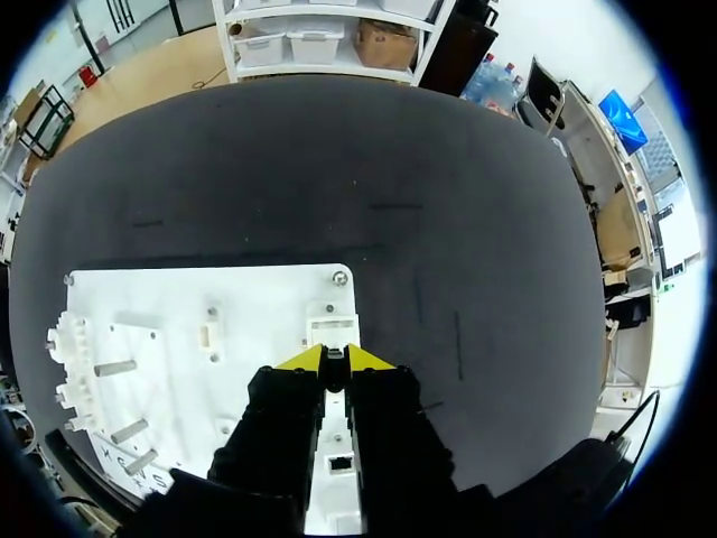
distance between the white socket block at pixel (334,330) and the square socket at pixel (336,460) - 0.085 m
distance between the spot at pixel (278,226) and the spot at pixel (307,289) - 0.050 m
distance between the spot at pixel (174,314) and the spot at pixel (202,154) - 0.138 m
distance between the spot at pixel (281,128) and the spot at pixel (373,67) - 1.285 m
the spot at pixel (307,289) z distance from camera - 0.148 m
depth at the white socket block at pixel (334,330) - 0.125 m
